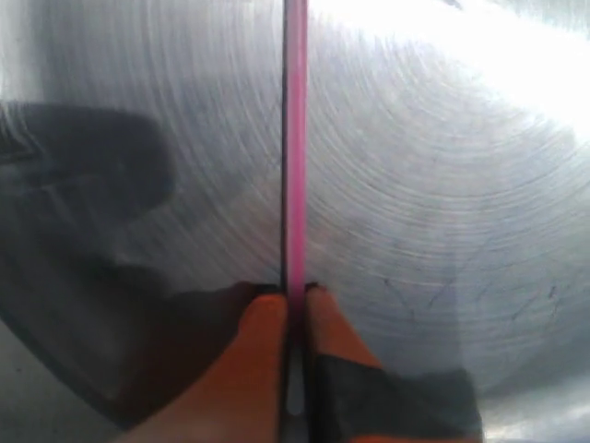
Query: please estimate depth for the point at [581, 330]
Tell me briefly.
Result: From where the picture was taken, the point at [581, 330] is about 11.9cm away.
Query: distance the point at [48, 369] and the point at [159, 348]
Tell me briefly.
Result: The actual distance between the point at [48, 369] and the point at [159, 348] is close to 2.7cm.
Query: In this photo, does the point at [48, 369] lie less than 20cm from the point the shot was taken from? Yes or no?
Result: Yes.
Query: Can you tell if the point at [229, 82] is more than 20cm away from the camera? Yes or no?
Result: No.
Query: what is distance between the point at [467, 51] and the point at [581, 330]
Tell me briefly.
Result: A string stretched from the point at [467, 51] to the point at [581, 330] would measure 7.8cm.
